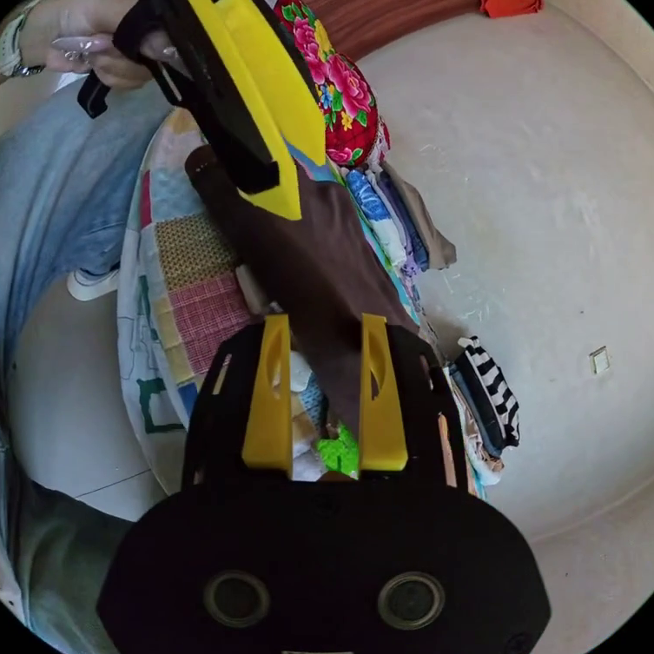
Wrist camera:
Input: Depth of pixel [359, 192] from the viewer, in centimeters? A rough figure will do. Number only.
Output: 88
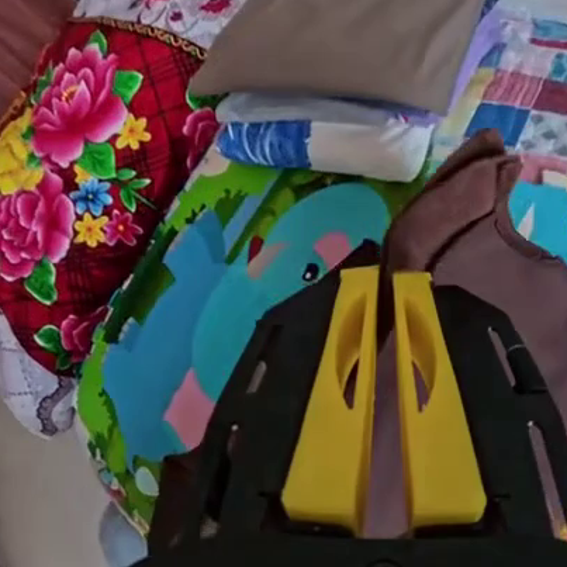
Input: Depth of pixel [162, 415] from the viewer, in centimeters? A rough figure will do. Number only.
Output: 69
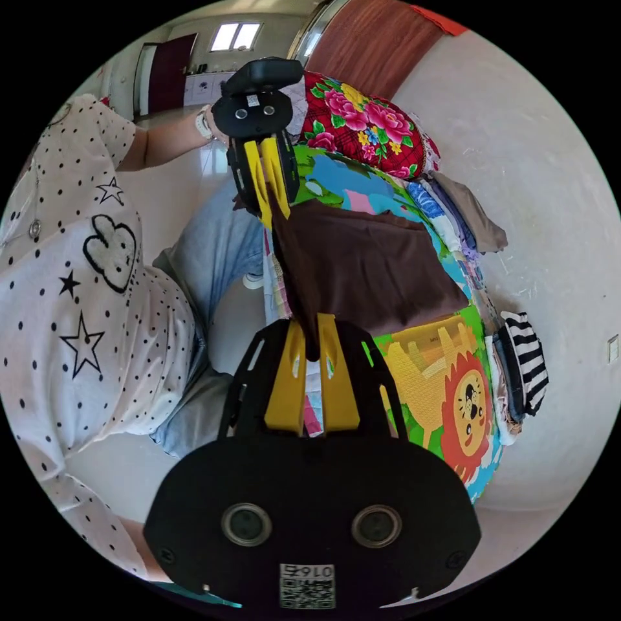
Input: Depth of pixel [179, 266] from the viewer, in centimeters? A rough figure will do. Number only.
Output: 42
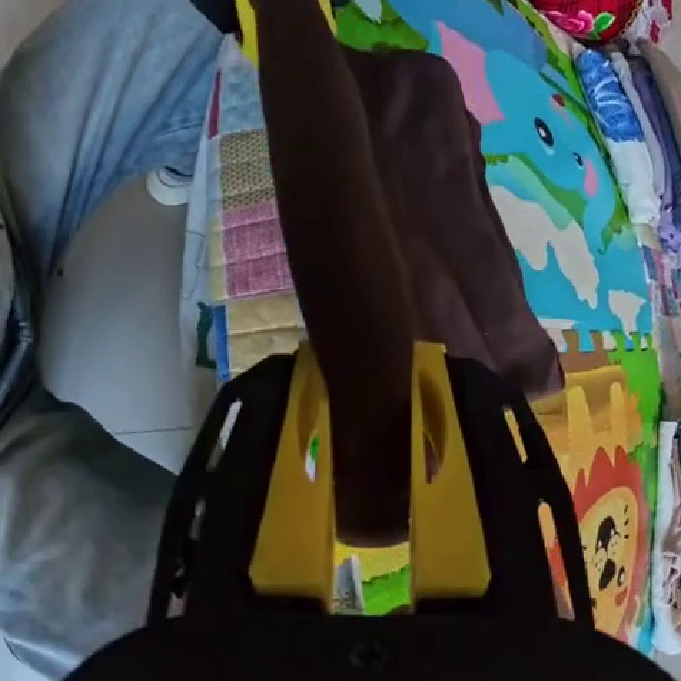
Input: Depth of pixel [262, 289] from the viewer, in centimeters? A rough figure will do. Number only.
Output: 36
